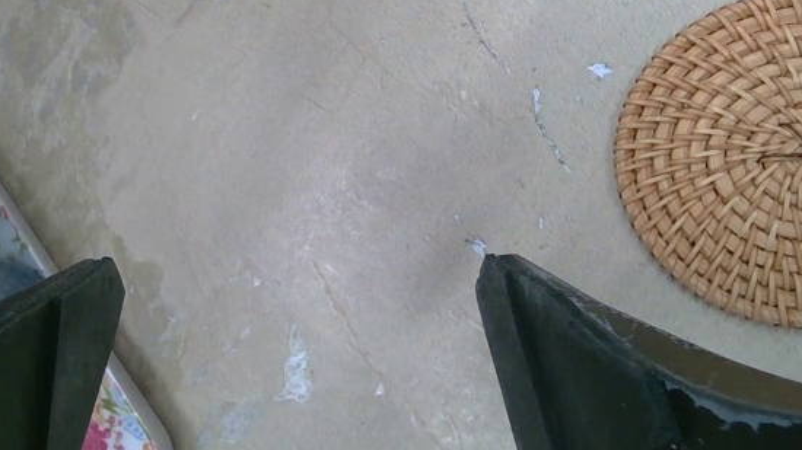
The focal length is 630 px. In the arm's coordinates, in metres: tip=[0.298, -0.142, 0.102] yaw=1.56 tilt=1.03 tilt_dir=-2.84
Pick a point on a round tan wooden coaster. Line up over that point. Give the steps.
Round tan wooden coaster: at (777, 147)
Going straight down, the gripper lands at: (421, 262)
Error right in the image ≈ 0.108 m
Error up in the image ≈ 0.034 m
Image right, in the arm's axes = (cos(yaw), sin(yaw)) = (cos(1.56), sin(1.56)) = (0.011, 1.000)
Image up, in the arm's axes = (-sin(yaw), cos(yaw)) = (-1.000, 0.011)
Move = error right × image right + error up × image up = 0.108 × (0.011, 1.000) + 0.034 × (-1.000, 0.011) = (-0.033, 0.108) m
Goal = tip + move = (0.298, -0.142) + (-0.033, 0.108) = (0.265, -0.034) m
Distance to move = √((-0.033)² + 0.108²) = 0.113 m
Lined up to begin with (within 0.02 m)? 0.113 ≥ 0.02, so no
